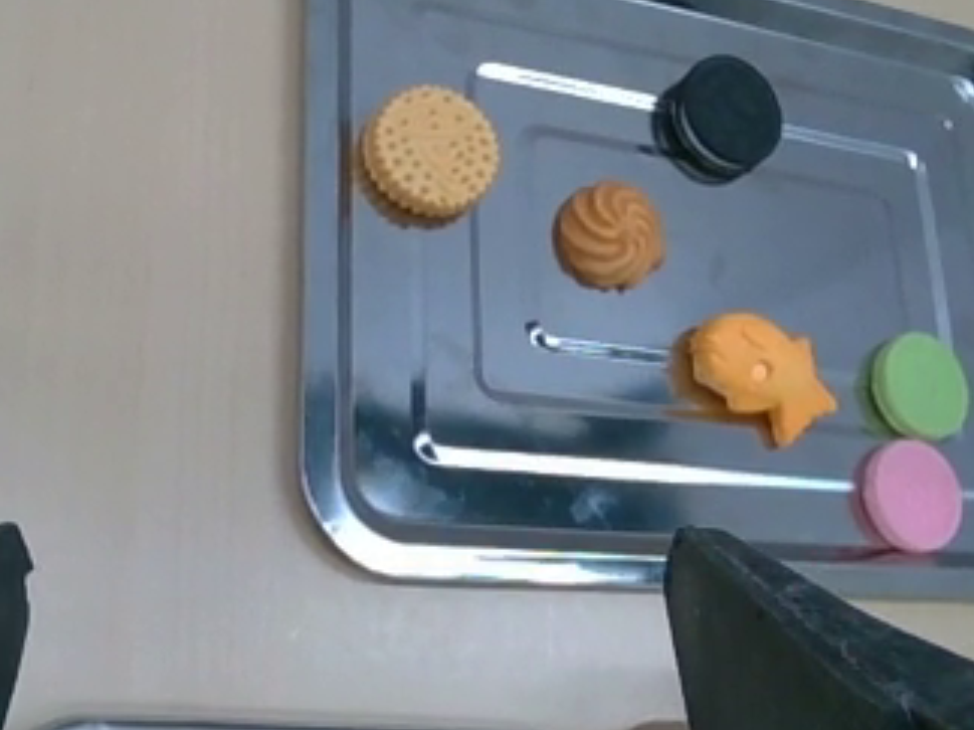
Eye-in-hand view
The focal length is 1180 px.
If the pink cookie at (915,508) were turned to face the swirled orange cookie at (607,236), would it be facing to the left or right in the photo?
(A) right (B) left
B
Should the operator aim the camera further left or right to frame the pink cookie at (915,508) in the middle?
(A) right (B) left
A
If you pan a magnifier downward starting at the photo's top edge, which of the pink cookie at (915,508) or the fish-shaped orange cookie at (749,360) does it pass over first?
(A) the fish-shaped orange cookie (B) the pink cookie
A
